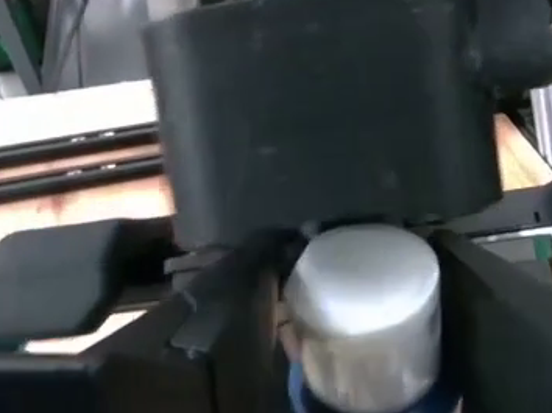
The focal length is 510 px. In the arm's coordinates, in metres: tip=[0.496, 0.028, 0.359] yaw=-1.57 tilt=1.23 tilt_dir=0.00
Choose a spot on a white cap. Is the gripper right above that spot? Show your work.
White cap: pixel (364, 314)
Where the gripper would land: (358, 262)
Gap right in the image ≈ -0.002 m
Gap up in the image ≈ -0.025 m
Image right, in the arm's axes = (cos(yaw), sin(yaw)) = (cos(-1.57), sin(-1.57)) = (0.001, -1.000)
Image up, in the arm's axes = (-sin(yaw), cos(yaw)) = (1.000, 0.001)
Move = gap right × image right + gap up × image up = -0.002 × (0.001, -1.000) + (-0.025) × (1.000, 0.001) = (-0.025, 0.002) m
Target = tip + move = (0.496, 0.028) + (-0.025, 0.002) = (0.471, 0.030) m
Distance to move = √((-0.025)² + 0.002²) = 0.025 m
Lined up (within 0.02 m)? 0.025 ≥ 0.02, so no
